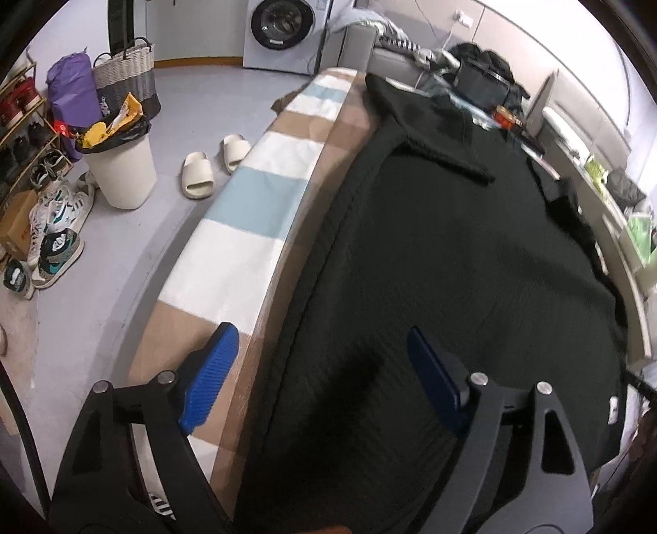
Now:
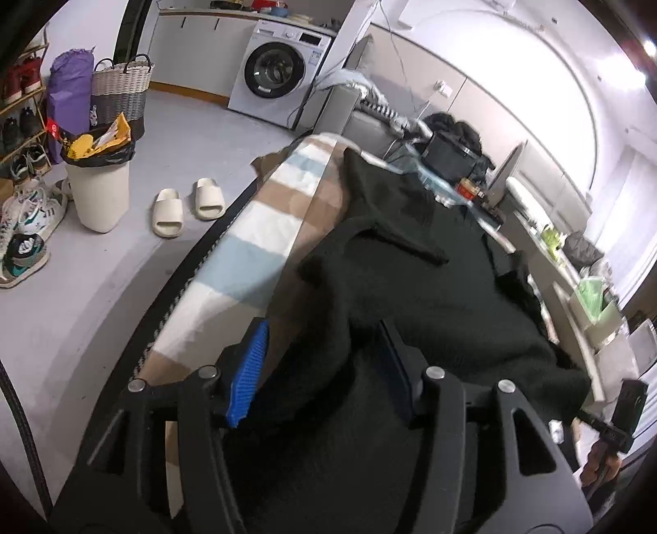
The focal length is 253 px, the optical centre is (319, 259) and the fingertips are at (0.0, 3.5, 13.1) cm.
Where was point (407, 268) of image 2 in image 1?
[451, 187]
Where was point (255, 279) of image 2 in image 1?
[274, 207]
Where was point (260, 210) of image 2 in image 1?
[276, 138]
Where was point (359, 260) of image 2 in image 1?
[393, 177]
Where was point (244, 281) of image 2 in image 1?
[261, 212]
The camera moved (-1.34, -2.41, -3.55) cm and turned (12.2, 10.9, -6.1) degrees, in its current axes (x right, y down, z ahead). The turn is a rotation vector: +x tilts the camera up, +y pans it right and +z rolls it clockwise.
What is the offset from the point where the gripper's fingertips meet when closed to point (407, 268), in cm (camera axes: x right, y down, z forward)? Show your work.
Same point in image 1: (451, 187)
Lens distortion: too large to triangulate
Depth by eye ≈ 31.5 cm
Right of the camera ≈ 11.4 cm
Down from the camera ≈ 1.2 cm
Offset = (right, down, depth) - fingertips = (11.4, 1.2, 31.5) - (0.0, 3.5, 13.1) = (11.4, -2.3, 18.4) cm
Would the fingertips close on that exact spot? no
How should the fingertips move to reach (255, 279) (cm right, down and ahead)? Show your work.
Same point in image 1: (274, 207)
Lens distortion: small
With the camera's turn undone = (274, 207) rotated by (-12.2, -10.9, 6.1) degrees = (227, 253)
Disparity in x = 227 - 255 = -28 px
Pixels from centre = 227 - 319 = -92 px
Depth = (focal length * move right - pixels from centre * move ahead) / disparity = (253 * (-1.34) - (-92) * (-3.55)) / (-28) = (-339.02 - 326.6) / (-28) = -665.62 / (-28) = 23.8 cm
Right of the camera ≈ -6.2 cm
Down from the camera ≈ 1.9 cm
Offset = (right, down, depth) - fingertips = (-6.2, 1.9, 23.8) - (0.0, 3.5, 13.1) = (-6.2, -1.6, 10.7) cm
Would the fingertips close on that exact spot? no
